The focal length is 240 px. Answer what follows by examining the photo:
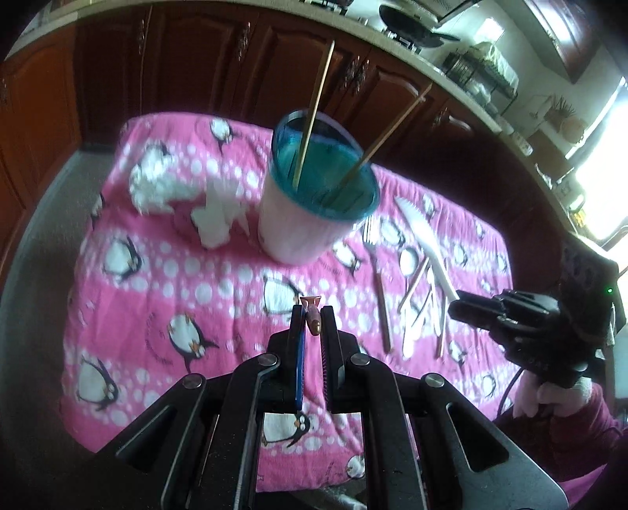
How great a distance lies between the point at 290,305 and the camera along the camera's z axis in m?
0.26

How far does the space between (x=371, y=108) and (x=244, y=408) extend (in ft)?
3.38

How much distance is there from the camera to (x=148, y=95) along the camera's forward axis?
63.4 cm

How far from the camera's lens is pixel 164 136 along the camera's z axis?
0.26m

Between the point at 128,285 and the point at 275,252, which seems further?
the point at 275,252

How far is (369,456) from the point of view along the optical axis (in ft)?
0.15

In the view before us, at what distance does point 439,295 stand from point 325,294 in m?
0.22

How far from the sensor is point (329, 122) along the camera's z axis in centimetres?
23.7

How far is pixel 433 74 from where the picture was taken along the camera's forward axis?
2.098 ft

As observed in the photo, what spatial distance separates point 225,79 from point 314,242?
82.6cm

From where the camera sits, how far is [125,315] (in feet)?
0.59

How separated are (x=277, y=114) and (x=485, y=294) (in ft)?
3.01

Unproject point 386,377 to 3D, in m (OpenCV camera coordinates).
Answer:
(0.025, 0.039, 0.069)

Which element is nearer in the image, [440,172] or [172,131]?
[172,131]

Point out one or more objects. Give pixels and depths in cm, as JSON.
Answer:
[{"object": "white plastic knife", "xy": [422, 232], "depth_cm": 18.3}, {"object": "pink penguin cloth", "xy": [177, 275], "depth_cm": 22.5}]

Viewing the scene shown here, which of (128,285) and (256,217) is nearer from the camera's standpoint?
(128,285)

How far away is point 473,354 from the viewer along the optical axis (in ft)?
1.08

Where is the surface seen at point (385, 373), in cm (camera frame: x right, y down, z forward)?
(2.5, 3.9, 7.2)
